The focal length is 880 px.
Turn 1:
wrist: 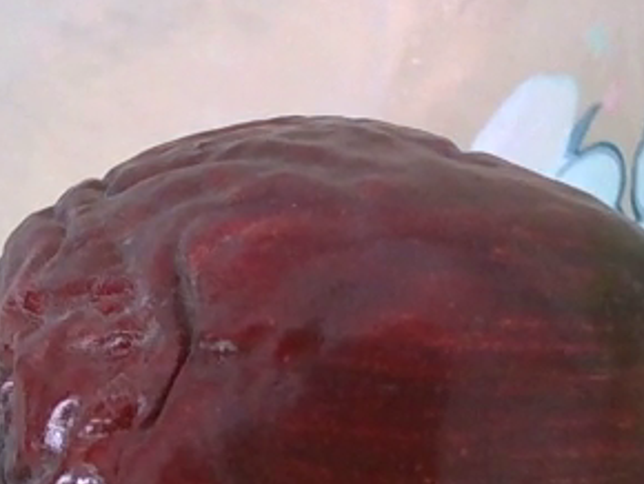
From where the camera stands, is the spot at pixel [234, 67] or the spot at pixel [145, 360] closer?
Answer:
The spot at pixel [145, 360].
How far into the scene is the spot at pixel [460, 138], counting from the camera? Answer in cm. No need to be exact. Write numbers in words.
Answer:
Thirty-one centimetres.
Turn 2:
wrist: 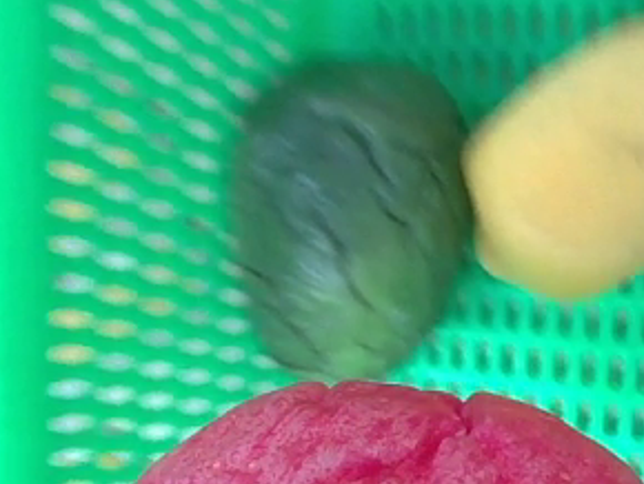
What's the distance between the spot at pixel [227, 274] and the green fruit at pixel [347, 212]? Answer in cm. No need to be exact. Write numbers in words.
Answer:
Five centimetres.
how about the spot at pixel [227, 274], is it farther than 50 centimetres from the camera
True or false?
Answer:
False.
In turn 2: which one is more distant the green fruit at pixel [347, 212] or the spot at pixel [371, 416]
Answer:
The green fruit at pixel [347, 212].
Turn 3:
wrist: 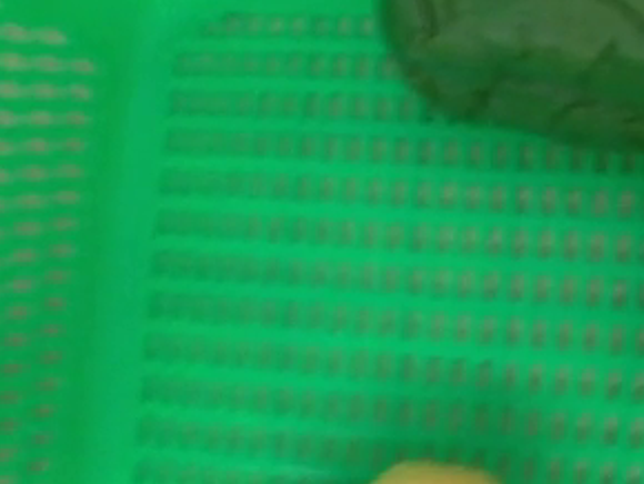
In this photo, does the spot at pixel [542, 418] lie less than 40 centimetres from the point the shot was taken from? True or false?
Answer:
True.
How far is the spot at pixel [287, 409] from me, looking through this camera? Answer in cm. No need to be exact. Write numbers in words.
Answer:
Twenty-four centimetres.
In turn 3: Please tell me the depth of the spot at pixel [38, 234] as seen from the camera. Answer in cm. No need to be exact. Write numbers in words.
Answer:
Twenty-three centimetres.
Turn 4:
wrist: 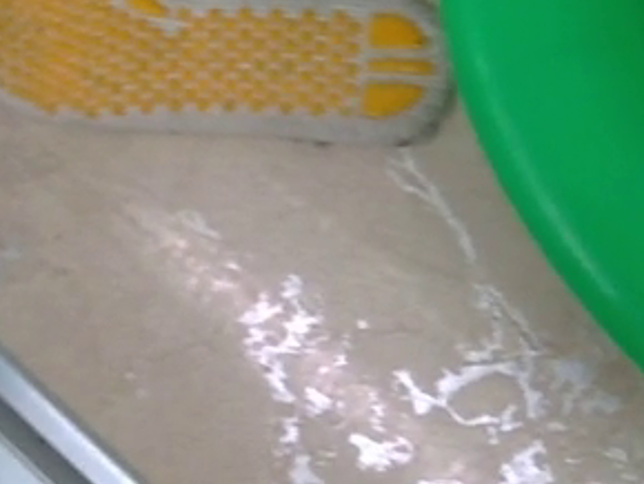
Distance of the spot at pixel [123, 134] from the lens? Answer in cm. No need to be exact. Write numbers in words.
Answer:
Twenty-one centimetres.
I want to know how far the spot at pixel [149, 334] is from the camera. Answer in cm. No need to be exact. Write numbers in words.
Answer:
Twenty-one centimetres.
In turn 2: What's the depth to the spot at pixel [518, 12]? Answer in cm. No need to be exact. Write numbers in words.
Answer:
Twenty-one centimetres.
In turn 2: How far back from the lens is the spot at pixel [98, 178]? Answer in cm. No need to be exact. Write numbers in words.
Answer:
Eighteen centimetres.
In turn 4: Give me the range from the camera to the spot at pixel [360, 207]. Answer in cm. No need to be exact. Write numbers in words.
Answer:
Nineteen centimetres.
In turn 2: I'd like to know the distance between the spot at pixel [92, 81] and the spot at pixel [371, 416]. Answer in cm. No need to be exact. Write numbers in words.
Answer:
Twelve centimetres.
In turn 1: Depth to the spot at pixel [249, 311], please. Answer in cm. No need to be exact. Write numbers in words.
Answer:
Seven centimetres.
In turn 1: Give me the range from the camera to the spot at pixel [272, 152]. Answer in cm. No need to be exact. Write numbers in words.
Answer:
Nine centimetres.
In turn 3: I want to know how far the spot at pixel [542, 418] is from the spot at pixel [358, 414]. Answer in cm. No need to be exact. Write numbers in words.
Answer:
Five centimetres.
